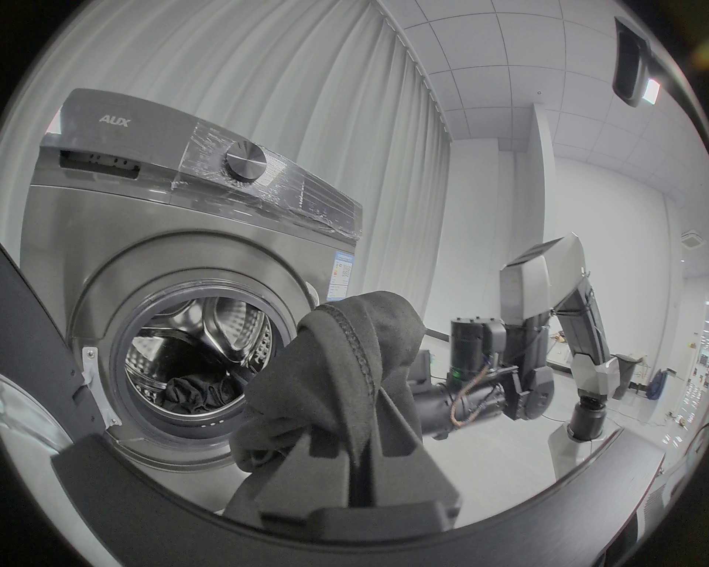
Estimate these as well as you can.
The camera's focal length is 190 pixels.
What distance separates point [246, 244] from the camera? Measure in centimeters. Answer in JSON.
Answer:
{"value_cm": 26.4}
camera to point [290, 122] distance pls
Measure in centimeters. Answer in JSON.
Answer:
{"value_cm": 61.6}
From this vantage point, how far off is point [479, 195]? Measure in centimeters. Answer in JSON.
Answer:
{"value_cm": 215.6}
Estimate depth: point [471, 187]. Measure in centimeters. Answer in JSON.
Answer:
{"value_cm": 222.4}
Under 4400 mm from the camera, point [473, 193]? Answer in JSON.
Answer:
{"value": true}
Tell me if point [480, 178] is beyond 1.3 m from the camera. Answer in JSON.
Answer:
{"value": true}
